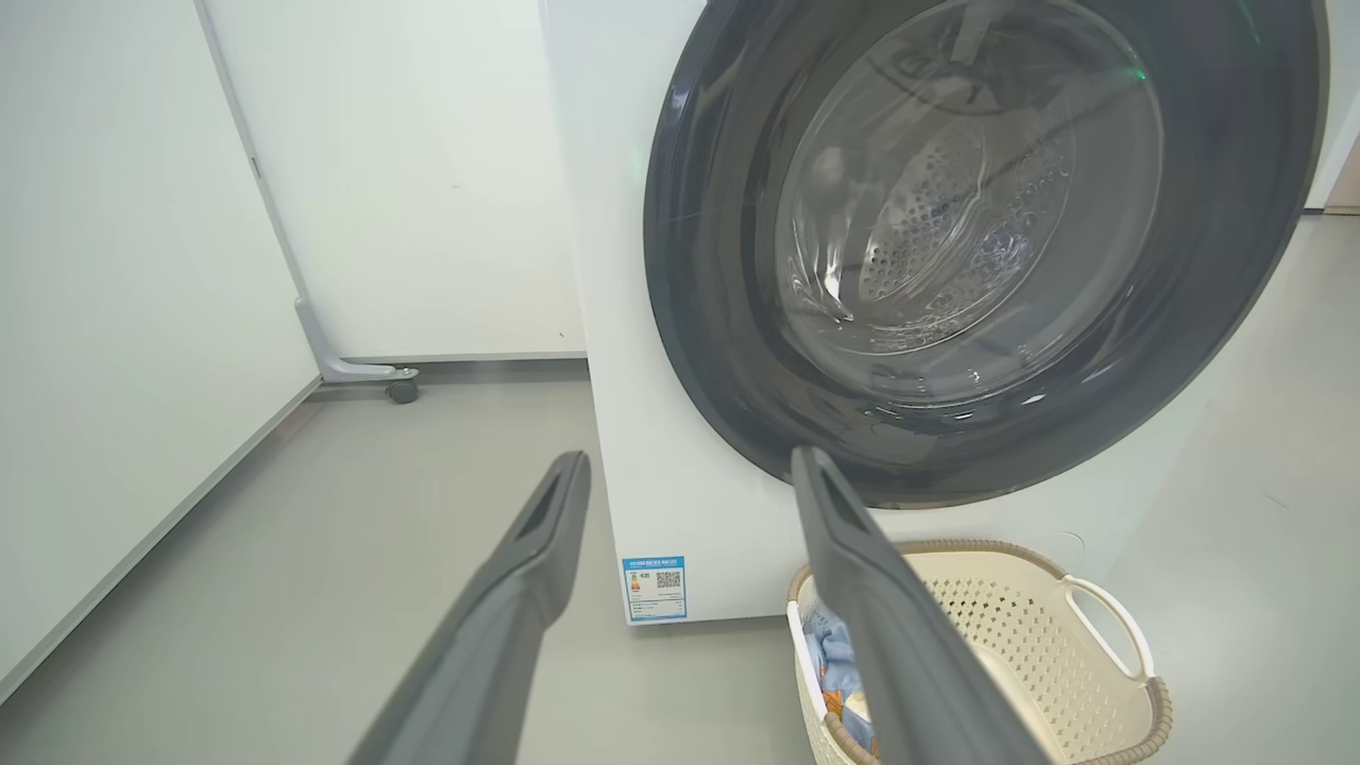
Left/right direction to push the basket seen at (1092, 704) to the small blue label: left.
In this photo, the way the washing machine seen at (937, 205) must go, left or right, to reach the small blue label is left.
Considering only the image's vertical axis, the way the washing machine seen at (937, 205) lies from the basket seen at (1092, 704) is up.
